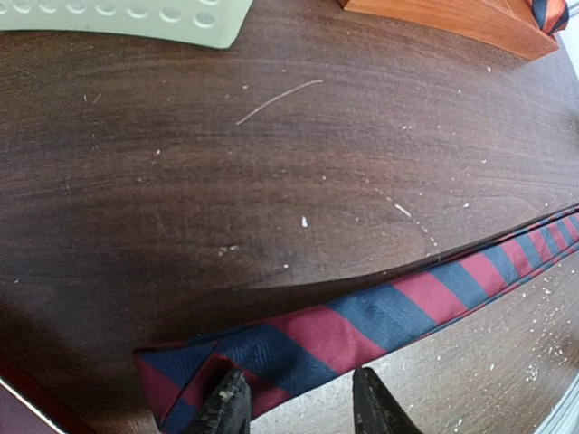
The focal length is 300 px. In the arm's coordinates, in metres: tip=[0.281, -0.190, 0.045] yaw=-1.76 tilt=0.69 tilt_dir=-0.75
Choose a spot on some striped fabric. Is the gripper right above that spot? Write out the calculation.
Striped fabric: at (288, 354)
Spot straight below the gripper: (275, 359)
Error right in the image ≈ 0.006 m
Error up in the image ≈ 0.002 m
Image right, in the arm's axes = (cos(yaw), sin(yaw)) = (cos(-1.76), sin(-1.76)) = (-0.188, -0.982)
Image up, in the arm's axes = (-sin(yaw), cos(yaw)) = (0.982, -0.188)
Move = error right * image right + error up * image up = 0.006 * (-0.188, -0.982) + 0.002 * (0.982, -0.188) = (0.001, -0.006) m
Goal = tip + move = (0.281, -0.190) + (0.001, -0.006) = (0.282, -0.196) m
Distance to move = sqrt(0.001^2 + (-0.006)^2) = 0.006 m
Lined up (within 0.02 m)? 0.006 < 0.02, so yes
